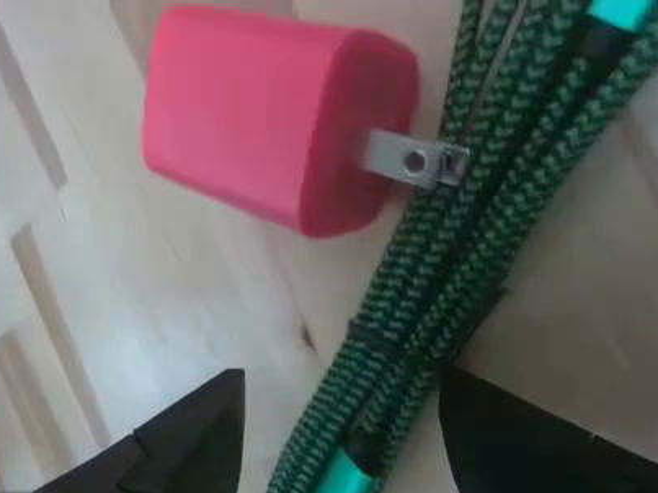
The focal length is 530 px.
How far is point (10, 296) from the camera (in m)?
0.19
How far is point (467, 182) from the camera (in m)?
0.09
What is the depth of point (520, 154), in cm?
8.5
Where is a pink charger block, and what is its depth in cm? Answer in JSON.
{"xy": [262, 137], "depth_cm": 8.3}
